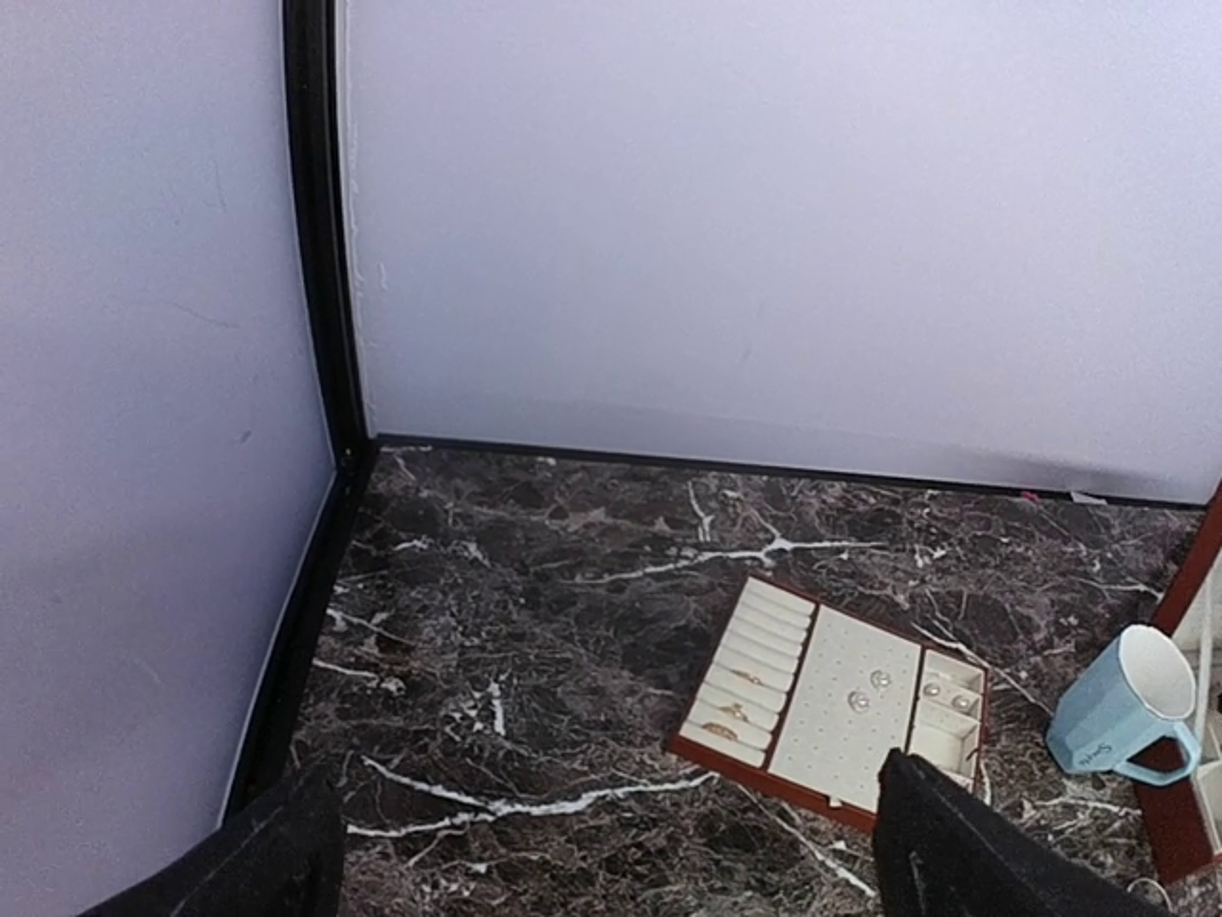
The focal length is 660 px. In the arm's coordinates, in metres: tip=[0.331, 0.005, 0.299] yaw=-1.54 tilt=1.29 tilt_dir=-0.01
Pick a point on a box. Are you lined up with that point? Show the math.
Box: at (808, 692)
Where the gripper would land if lowered vertically: below the picture
Error right in the picture ≈ 0.169 m
Error up in the picture ≈ 0.174 m
Picture right, in the arm's axes = (cos(yaw), sin(yaw)) = (cos(-1.54), sin(-1.54)) = (0.031, -1.000)
Picture up, in the arm's axes = (-sin(yaw), cos(yaw)) = (1.000, 0.031)
Move = error right · picture right + error up · picture up = 0.169 · (0.031, -1.000) + 0.174 · (1.000, 0.031) = (0.179, -0.164) m
Target = tip + move = (0.331, 0.005) + (0.179, -0.164) = (0.510, -0.159) m
Length of the move = √(0.179² + (-0.164)²) = 0.243 m
Lined up (within 0.02 m)? 0.243 ≥ 0.02, so no
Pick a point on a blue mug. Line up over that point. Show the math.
Blue mug: at (1131, 702)
Where the gripper would land if lowered vertically: below the picture
Error right in the picture ≈ 0.373 m
Error up in the picture ≈ 0.098 m
Picture right, in the arm's axes = (cos(yaw), sin(yaw)) = (cos(-1.54), sin(-1.54)) = (0.031, -1.000)
Picture up, in the arm's axes = (-sin(yaw), cos(yaw)) = (1.000, 0.031)
Move = error right · picture right + error up · picture up = 0.373 · (0.031, -1.000) + 0.098 · (1.000, 0.031) = (0.110, -0.370) m
Target = tip + move = (0.331, 0.005) + (0.110, -0.370) = (0.441, -0.365) m
Length of the move = √(0.110² + (-0.370)²) = 0.386 m
Lined up already (within 0.02 m)? 0.386 ≥ 0.02, so no
